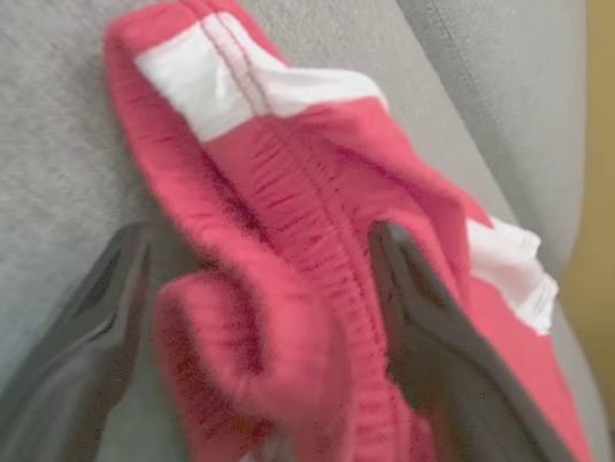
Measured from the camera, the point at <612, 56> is 95.5 cm away.
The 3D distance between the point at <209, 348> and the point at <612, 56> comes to 105.3 cm.
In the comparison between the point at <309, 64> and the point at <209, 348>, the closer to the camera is the point at <209, 348>.
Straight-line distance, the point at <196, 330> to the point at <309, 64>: 10.5 cm.
